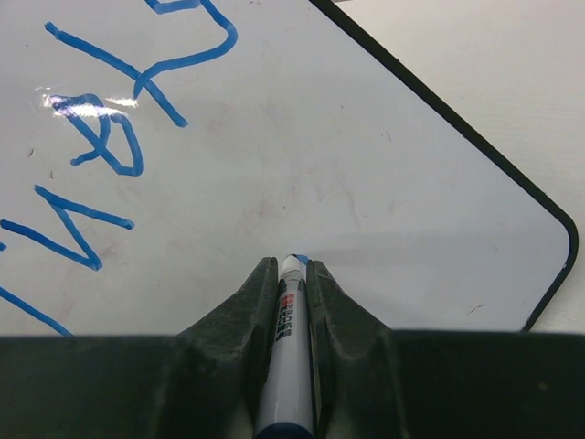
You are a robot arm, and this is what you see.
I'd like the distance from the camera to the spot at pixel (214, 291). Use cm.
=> 17
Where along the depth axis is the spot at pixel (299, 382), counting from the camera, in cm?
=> 8
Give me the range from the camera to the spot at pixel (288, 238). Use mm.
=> 175
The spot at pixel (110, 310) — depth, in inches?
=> 7
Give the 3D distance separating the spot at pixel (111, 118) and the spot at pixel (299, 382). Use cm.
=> 12
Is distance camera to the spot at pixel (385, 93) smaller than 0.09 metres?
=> Nope
